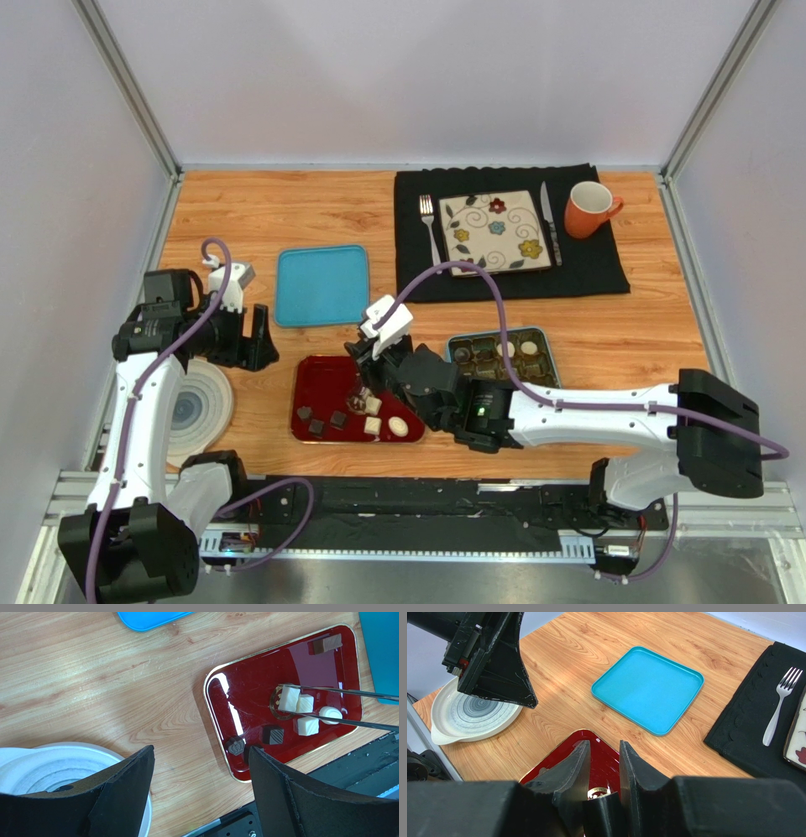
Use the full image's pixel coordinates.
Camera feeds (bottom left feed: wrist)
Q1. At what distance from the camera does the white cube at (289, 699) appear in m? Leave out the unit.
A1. 0.29

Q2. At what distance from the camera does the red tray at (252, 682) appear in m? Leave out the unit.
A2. 0.28

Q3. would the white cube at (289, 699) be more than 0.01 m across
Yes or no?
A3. Yes.

